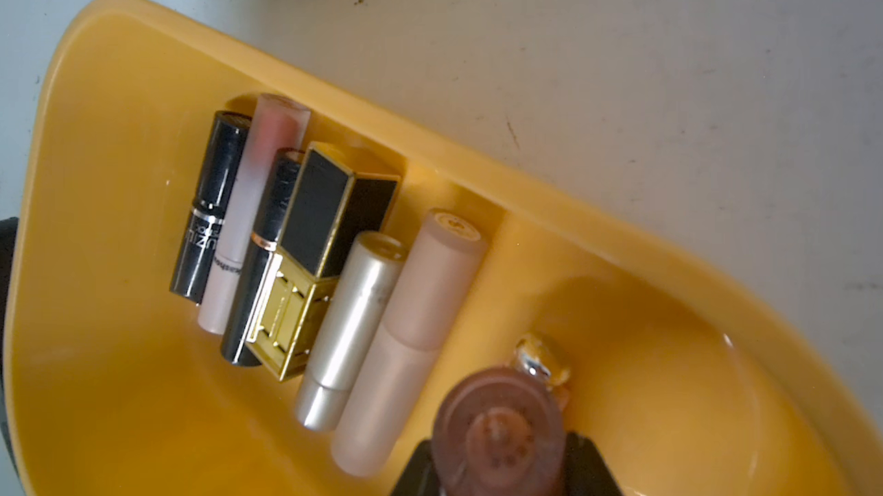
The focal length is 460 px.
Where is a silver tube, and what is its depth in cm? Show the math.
Position in the image: (374, 263)
Edge pixels: (308, 428), (385, 235)
Apparent size = √((385 - 308)² + (428 - 235)²) = 208 px
Actual size ≈ 6.7 cm
Distance = focal length · actual size / apparent size = 460 · 6.7 / 208 = 14.8 cm
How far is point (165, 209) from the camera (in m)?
0.189
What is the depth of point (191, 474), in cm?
17.6
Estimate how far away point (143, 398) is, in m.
0.189
